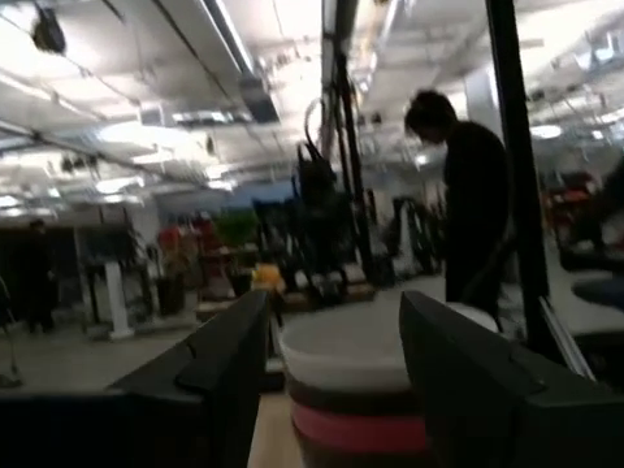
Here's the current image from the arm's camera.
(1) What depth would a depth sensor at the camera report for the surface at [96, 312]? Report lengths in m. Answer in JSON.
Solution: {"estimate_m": 5.50}
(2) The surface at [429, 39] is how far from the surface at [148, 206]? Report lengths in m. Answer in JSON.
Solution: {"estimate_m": 4.00}
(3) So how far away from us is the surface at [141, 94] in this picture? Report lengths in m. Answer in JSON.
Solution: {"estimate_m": 4.94}
